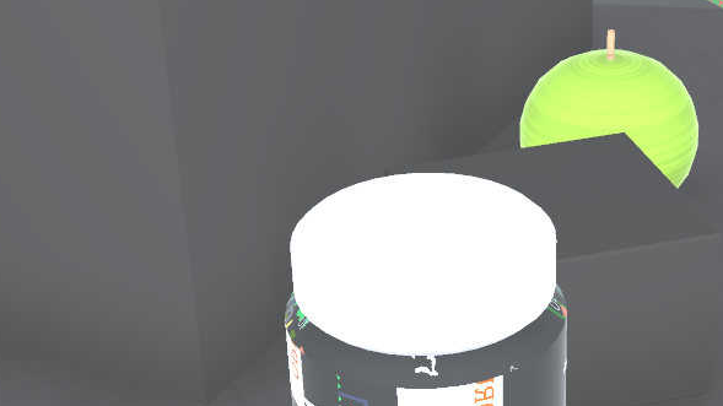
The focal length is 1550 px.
* **farther target (the surface at [422, 351], the surface at [162, 293]):** the surface at [162, 293]
* **sensor-to-surface at [1, 15] distance:** 42.7 cm
* **range delta the surface at [141, 117] minus the jar located at [427, 362]:** 10.4 cm
* **lens-to-surface at [691, 77] distance:** 64.8 cm
* **Euclidean distance the jar located at [427, 362] to the surface at [691, 77]:** 36.7 cm
* **viewer distance to the surface at [155, 86]:** 41.0 cm
* **estimated depth of the surface at [170, 355]:** 45.4 cm
